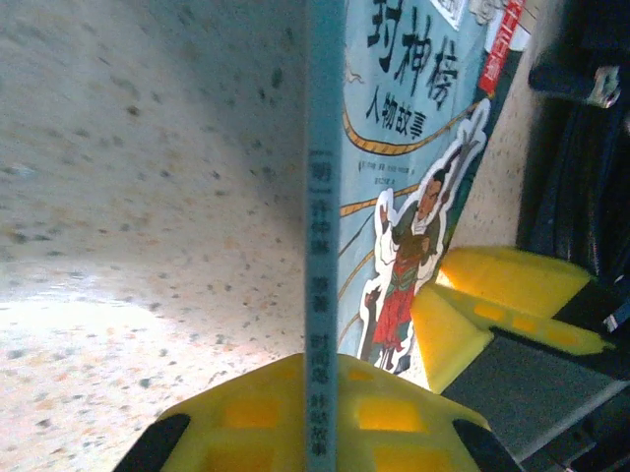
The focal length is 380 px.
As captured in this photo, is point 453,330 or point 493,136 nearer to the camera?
point 453,330

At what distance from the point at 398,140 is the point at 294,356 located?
88 millimetres

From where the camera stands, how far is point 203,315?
12.8 cm

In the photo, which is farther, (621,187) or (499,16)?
(621,187)

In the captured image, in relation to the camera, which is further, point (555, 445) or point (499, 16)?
point (499, 16)

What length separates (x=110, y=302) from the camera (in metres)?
0.107

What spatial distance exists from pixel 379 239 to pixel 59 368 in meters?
0.113

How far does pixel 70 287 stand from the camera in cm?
10.0

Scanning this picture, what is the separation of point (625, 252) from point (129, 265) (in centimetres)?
24.9

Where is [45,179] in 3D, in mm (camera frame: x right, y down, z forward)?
(-62, -13, 88)

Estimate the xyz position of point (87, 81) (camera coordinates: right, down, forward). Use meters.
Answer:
(-0.051, -0.035, 0.085)

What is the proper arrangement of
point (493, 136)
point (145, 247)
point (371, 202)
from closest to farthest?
point (145, 247), point (371, 202), point (493, 136)

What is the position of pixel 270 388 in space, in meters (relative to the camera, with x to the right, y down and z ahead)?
(-0.009, 0.029, 0.073)

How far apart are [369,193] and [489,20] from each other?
0.289ft

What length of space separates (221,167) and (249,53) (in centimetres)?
3.2

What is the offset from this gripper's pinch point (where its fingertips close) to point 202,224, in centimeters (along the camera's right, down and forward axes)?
(-3.5, -3.7, 2.2)

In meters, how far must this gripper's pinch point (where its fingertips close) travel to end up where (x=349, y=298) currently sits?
0.064

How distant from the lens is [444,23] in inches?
5.26

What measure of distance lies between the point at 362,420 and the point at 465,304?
0.296 ft

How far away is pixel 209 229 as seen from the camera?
11.7 cm

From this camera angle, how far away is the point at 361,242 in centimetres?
14.5

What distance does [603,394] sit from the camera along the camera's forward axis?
4.38 inches

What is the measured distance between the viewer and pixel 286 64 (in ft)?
0.367

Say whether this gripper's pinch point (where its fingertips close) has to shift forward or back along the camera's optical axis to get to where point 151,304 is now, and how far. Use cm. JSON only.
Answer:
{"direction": "forward", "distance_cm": 2.2}

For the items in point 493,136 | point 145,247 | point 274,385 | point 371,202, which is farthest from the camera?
point 493,136

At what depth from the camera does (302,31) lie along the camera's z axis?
0.364ft

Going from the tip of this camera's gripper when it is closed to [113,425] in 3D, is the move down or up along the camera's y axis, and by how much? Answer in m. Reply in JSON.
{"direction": "down", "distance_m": 0.027}
